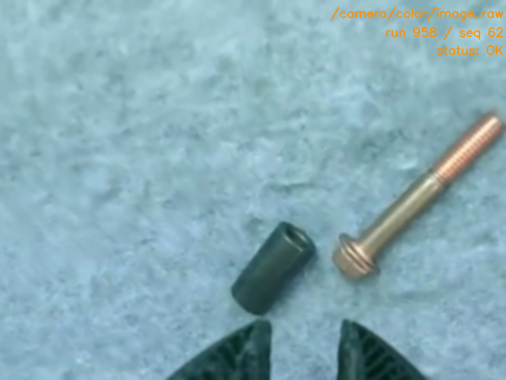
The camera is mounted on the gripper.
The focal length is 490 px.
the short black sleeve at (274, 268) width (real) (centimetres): 1.6
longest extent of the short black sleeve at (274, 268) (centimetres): 3.8
